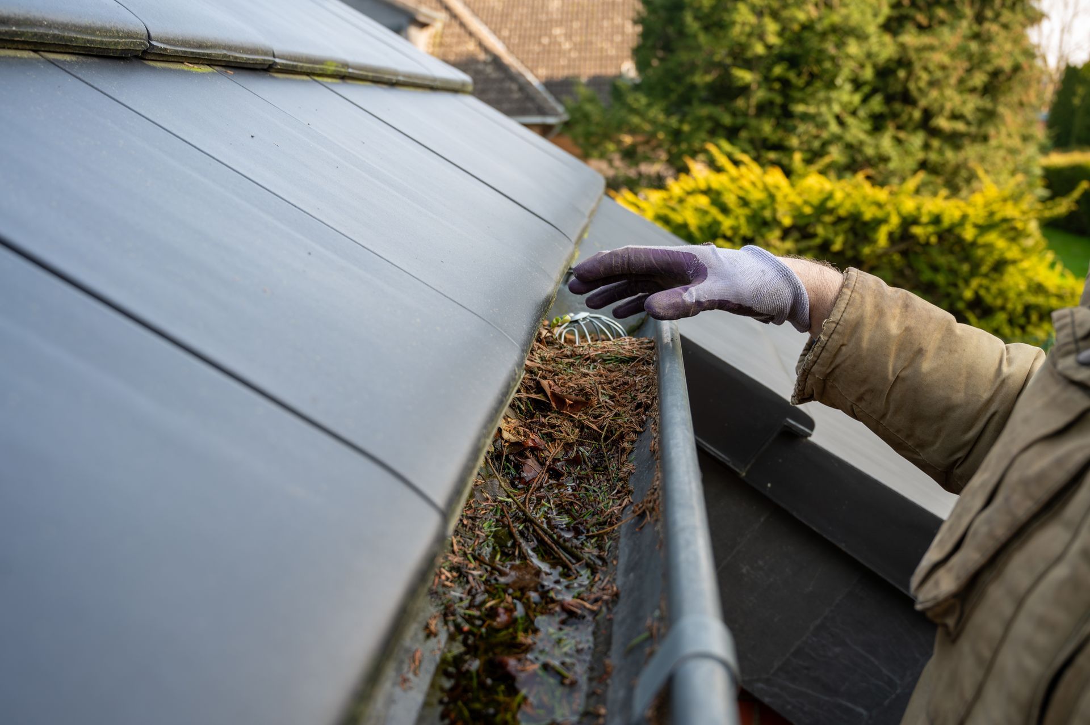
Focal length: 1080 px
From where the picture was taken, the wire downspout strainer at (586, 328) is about 43.3 inches away.
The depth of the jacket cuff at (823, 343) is 39.2 inches.
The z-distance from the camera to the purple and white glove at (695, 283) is 40.4 inches.
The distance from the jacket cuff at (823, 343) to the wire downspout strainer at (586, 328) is 9.4 inches.
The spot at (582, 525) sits 32.0 inches from the camera.
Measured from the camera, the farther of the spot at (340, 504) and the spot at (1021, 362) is the spot at (1021, 362).
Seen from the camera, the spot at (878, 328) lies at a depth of 38.8 inches.
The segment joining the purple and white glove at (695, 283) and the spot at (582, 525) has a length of 12.3 inches.
